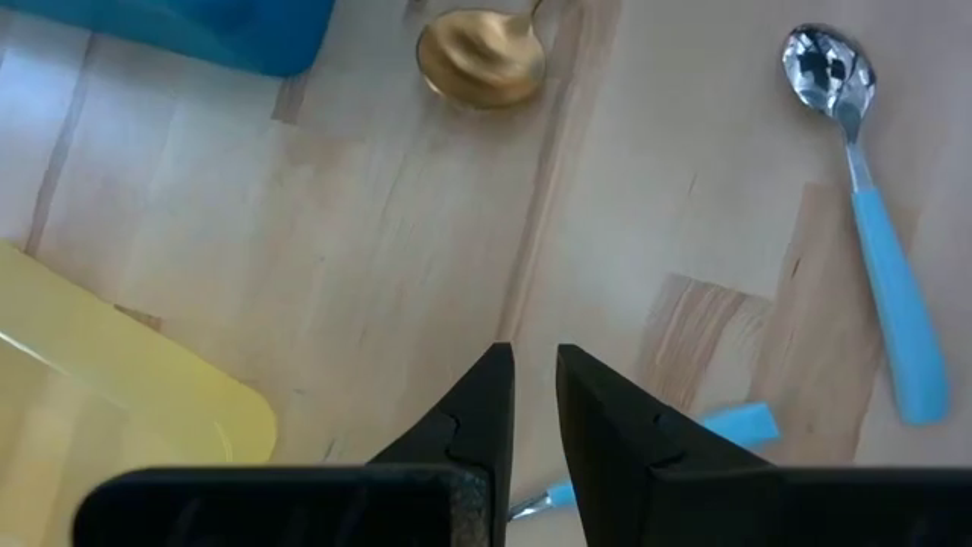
Gust hitting the blue handle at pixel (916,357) on its centre-facing side: would it move left or right in the photo? Answer: right
From the middle of the image, which direction, right or left, should a sideways sweep go so that it meets the blue handle on its way to the border? Answer: right
